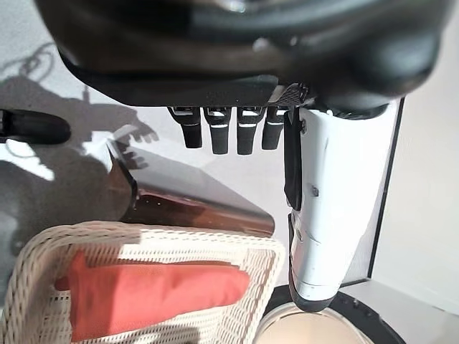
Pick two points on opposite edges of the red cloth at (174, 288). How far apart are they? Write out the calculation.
Actual span ≈ 24.7 cm
Edge pixels: (71, 297), (248, 282)
Apparent span = √((248 - 71)² + (297 - 282)²) = 178 px
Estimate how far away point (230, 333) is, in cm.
42.7
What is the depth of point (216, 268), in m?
0.360
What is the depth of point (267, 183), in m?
0.914
